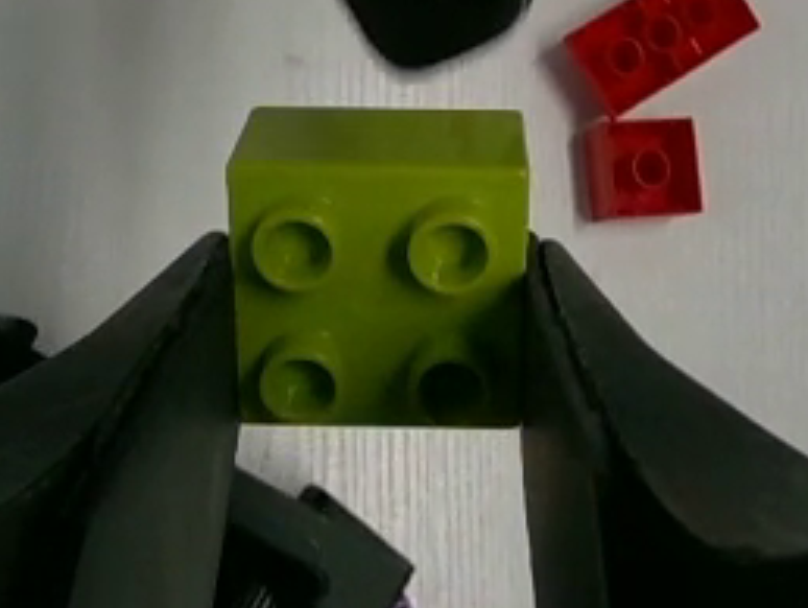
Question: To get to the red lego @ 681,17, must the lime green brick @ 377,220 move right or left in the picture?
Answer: Right.

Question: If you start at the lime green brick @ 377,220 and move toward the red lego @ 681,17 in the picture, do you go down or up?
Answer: Up.

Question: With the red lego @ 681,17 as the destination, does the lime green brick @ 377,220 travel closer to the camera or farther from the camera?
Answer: Farther.

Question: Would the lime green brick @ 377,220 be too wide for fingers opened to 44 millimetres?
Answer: No.

